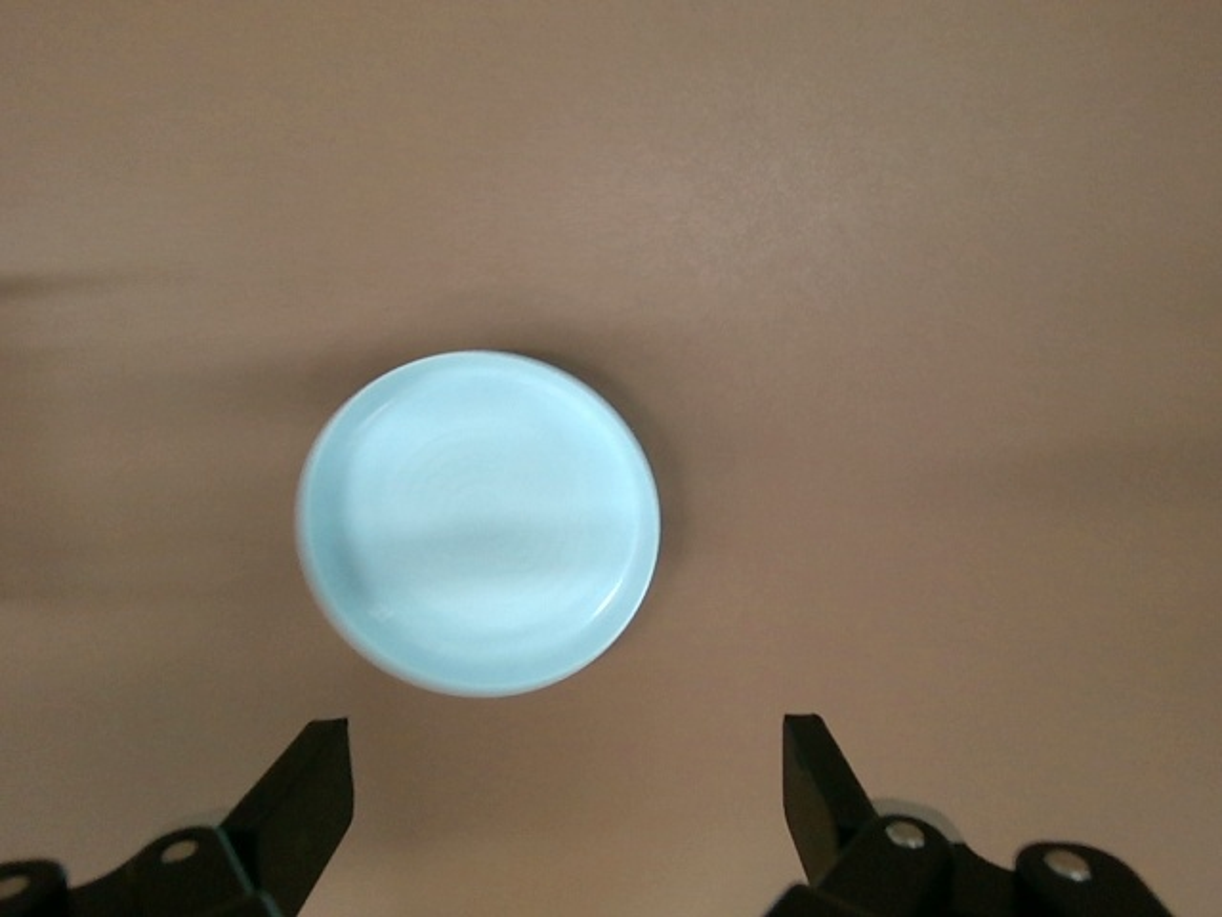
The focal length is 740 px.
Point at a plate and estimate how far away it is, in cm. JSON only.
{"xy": [482, 520], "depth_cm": 39.1}
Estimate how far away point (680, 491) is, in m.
0.390
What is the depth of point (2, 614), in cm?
40.1
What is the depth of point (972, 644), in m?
0.411
